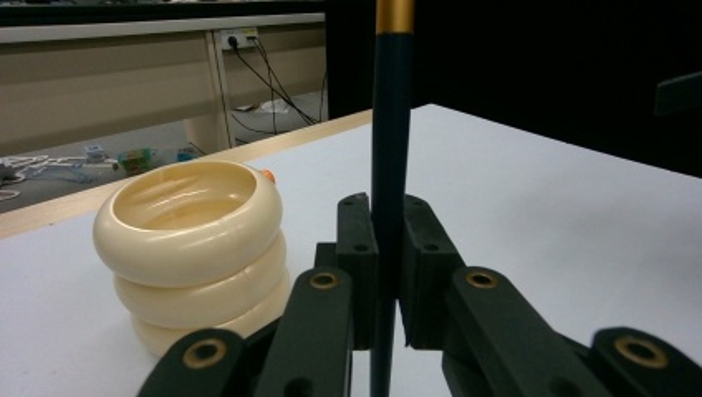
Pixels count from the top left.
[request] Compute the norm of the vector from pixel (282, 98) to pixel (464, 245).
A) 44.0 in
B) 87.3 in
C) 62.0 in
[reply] C
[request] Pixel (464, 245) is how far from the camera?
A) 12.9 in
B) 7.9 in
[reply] A
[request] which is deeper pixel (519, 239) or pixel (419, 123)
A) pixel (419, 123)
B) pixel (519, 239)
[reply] A
